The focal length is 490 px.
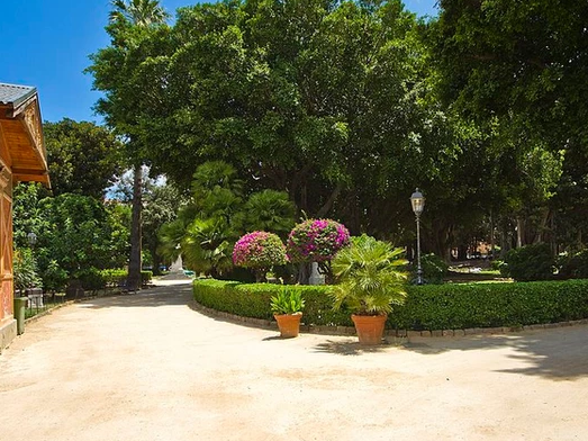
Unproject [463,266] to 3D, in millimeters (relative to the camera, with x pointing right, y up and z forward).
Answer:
(17272, -4629, 48671)

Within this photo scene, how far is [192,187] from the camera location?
21445 mm

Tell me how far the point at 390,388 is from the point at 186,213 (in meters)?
16.8

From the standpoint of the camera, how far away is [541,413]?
525 cm

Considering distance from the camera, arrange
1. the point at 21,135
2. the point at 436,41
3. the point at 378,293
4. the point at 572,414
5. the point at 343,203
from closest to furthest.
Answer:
the point at 572,414 → the point at 378,293 → the point at 21,135 → the point at 436,41 → the point at 343,203

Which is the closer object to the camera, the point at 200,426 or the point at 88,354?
the point at 200,426

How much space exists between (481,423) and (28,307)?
60.8 feet

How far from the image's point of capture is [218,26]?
71.6 ft

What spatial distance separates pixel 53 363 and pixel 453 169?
62.9 feet

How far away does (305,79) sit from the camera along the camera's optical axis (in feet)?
69.8

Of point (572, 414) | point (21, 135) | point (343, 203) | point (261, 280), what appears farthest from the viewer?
point (343, 203)

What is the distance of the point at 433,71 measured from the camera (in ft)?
51.3

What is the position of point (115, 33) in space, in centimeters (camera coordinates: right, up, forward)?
(-985, 1038, 2791)

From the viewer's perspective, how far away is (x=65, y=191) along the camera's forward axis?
33.4m

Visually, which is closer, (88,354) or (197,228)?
(88,354)

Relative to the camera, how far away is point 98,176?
34.4 m

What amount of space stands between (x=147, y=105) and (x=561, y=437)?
871 inches

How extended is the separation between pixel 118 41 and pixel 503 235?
3487 cm

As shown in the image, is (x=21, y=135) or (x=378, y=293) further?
(x=21, y=135)

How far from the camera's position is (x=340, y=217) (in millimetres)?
28096

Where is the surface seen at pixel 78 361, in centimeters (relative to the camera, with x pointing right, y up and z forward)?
(-409, -269, 971)

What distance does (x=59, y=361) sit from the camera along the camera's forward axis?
9.79m

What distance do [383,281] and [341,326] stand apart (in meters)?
2.49
